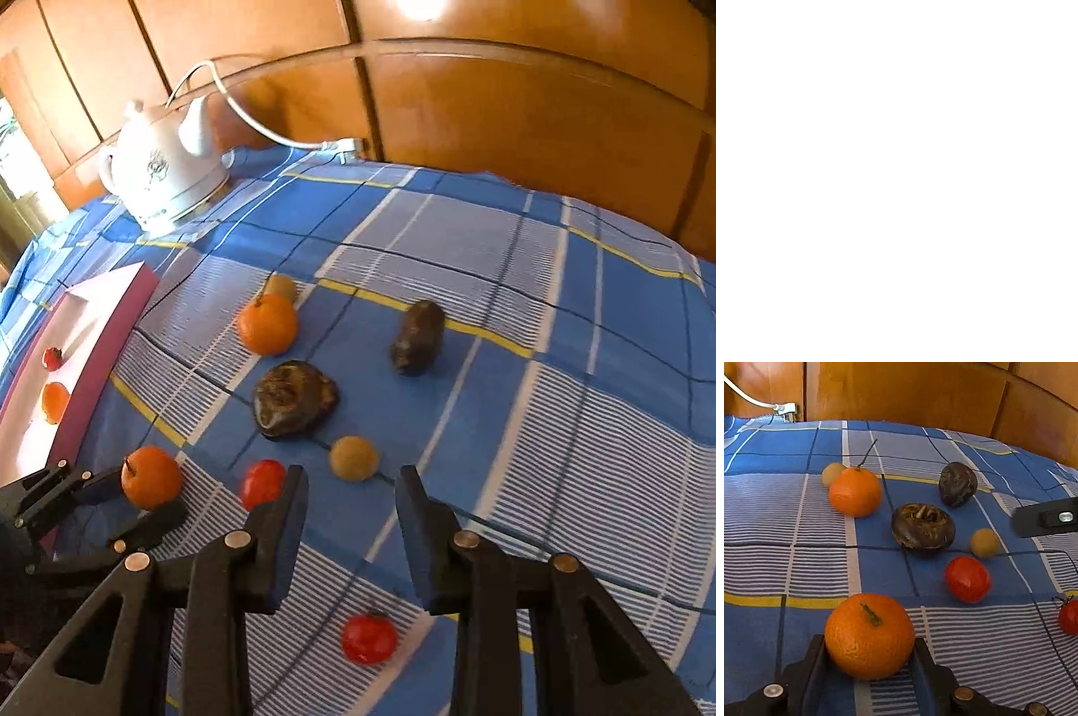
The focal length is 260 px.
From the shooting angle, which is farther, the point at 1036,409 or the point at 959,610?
the point at 1036,409

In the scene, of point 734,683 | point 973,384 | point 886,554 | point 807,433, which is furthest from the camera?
point 973,384

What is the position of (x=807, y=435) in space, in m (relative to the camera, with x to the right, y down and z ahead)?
(-0.126, -0.152, 0.324)

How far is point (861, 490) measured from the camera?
0.607 ft

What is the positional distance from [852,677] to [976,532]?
5.46 inches

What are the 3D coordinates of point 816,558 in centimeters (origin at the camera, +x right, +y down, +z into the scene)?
(-5.4, 1.2, 15.6)

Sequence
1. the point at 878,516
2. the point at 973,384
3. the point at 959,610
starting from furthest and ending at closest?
the point at 973,384, the point at 878,516, the point at 959,610

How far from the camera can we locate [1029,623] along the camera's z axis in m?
0.152

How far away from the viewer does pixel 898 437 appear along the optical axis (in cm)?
36.2

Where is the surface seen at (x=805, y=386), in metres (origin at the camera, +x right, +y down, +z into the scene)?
(-0.156, -0.279, 0.373)

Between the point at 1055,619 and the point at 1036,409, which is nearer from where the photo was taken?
the point at 1055,619

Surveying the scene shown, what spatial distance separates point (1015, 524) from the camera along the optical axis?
14.6 centimetres

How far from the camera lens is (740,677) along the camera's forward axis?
83 millimetres

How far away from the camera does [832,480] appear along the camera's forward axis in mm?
210

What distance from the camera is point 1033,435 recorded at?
0.525 m

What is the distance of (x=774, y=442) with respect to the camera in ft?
0.949

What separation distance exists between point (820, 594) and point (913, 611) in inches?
2.14

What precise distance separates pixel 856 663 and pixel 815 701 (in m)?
0.024

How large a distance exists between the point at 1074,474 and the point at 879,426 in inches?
19.32

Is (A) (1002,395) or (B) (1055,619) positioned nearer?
(B) (1055,619)

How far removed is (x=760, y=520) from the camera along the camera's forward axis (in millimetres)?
171

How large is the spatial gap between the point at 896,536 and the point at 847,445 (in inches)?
7.47

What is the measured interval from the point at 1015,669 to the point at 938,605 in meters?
0.062
